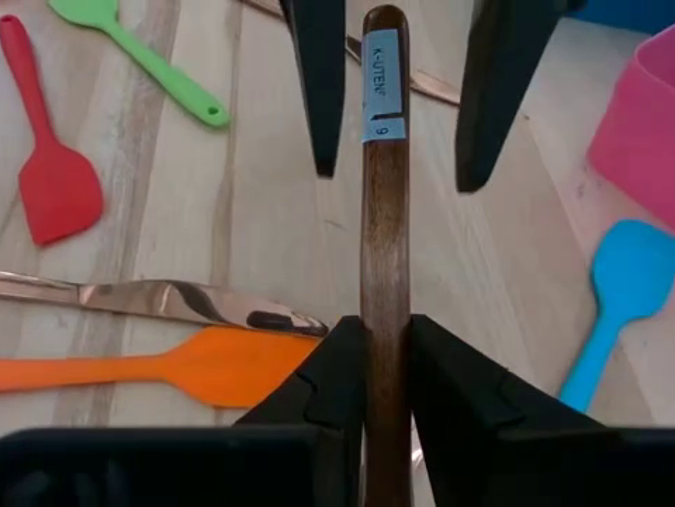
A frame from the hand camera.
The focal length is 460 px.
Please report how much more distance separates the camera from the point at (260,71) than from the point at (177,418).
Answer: 122 mm
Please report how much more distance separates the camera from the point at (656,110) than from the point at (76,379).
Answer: 31 mm
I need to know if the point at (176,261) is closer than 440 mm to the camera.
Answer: yes
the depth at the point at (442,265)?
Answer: 237 mm
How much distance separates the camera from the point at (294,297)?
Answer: 224 mm
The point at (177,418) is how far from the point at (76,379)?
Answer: 48 mm
